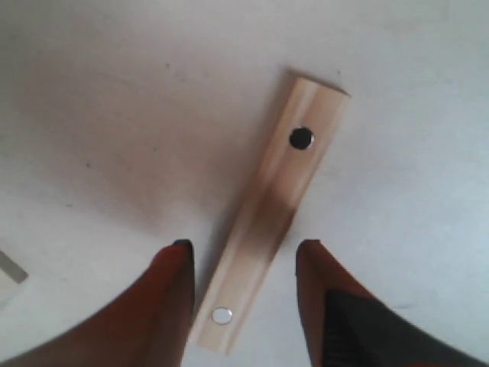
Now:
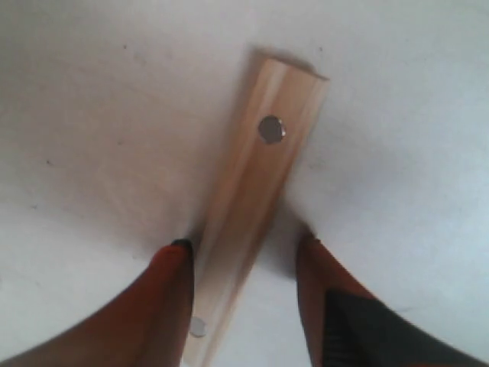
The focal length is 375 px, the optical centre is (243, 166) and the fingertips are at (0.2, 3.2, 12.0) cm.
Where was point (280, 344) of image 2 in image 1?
[295, 334]
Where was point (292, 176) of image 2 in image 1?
[313, 180]
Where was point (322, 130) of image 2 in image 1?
[339, 142]
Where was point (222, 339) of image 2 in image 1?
[243, 328]
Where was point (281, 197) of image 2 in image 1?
[303, 198]
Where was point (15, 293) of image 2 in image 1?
[42, 288]
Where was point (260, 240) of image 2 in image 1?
[282, 236]
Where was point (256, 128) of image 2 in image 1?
[287, 136]
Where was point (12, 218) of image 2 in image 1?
[47, 215]
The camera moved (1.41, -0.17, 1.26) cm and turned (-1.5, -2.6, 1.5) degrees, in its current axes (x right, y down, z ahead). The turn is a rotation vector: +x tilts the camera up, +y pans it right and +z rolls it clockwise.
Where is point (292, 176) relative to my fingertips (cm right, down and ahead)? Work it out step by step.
Same point in image 1: (313, 180)
Lens distortion: small
Corrected for the turn = (313, 180) rotated by (1.5, 2.6, -1.5) degrees = (331, 168)
Parallax in x = 331 − 292 = 39 px
Pixels from centre = 331 − 243 = 88 px
Depth = (focal length × move right − pixels from centre × move ahead) ÷ parallax = (375 × 1.41 − 88 × 1.26) ÷ 39 = (528.75 − 110.88) ÷ 39 = 417.87 ÷ 39 = 10.7 cm
Right of the camera = (x − centre x) × depth ÷ focal length = (292 − 243) × 10.7 ÷ 375 = 1.4 cm
Down from the camera = (y − centre y) × depth ÷ focal length = (176 − 166) × 10.7 ÷ 375 = 0.3 cm
Offset = (right, down, depth) − fingertips = (1.4, 0.3, 10.7) − (0.2, 3.2, 12.0) = (1.2, -2.9, -1.3) cm
Would closing now pinch that exact spot? no
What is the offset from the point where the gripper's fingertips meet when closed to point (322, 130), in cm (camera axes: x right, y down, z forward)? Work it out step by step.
Same point in image 1: (339, 142)
Lens distortion: small
Corrected for the turn = (339, 142) rotated by (1.5, 2.6, -1.5) degrees = (357, 129)
Parallax in x = 357 − 322 = 35 px
Pixels from centre = 357 − 243 = 114 px
Depth = (focal length × move right − pixels from centre × move ahead) ÷ parallax = (375 × 1.41 − 114 × 1.26) ÷ 35 = (528.75 − 143.64) ÷ 35 = 385.11 ÷ 35 = 11.0 cm
Right of the camera = (x − centre x) × depth ÷ focal length = (322 − 243) × 11.0 ÷ 375 = 2.3 cm
Down from the camera = (y − centre y) × depth ÷ focal length = (130 − 166) × 11.0 ÷ 375 = -1.1 cm
Offset = (right, down, depth) − fingertips = (2.3, -1.1, 11.0) − (0.2, 3.2, 12.0) = (2.1, -4.3, -1.0) cm
Would closing now pinch that exact spot? no
